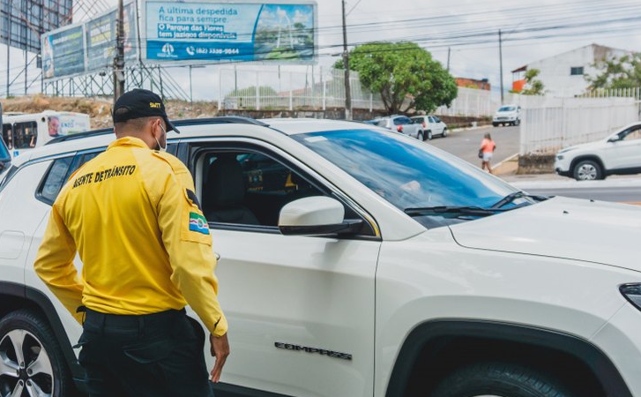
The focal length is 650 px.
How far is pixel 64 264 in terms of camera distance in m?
2.68

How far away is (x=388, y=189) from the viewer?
2880 mm

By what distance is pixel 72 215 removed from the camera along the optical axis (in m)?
2.38

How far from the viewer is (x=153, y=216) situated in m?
2.22

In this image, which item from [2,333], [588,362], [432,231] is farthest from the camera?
[2,333]

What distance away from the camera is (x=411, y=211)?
2725mm

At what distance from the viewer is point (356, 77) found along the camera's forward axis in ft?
132

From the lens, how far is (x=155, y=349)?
7.36 ft

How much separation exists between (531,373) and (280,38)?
126ft

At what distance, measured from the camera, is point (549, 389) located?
2241 millimetres

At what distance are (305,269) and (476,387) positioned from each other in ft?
2.74

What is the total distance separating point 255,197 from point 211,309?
142cm

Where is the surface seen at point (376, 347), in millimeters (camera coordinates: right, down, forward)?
(218, 583, 2540)

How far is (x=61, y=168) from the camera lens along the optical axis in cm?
373

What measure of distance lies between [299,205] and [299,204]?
0.7 inches

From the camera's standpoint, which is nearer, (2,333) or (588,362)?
(588,362)

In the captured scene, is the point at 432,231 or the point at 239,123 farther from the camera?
the point at 239,123

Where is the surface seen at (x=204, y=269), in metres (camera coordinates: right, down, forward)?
(-0.39, 0.24, 2.19)

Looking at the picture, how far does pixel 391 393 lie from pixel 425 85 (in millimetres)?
38082

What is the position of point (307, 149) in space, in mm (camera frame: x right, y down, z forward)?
(-60, -223, 2946)

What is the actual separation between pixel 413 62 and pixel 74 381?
37.4 m

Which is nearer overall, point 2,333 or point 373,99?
point 2,333

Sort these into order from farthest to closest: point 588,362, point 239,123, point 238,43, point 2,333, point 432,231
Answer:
point 238,43 > point 2,333 > point 239,123 > point 432,231 > point 588,362
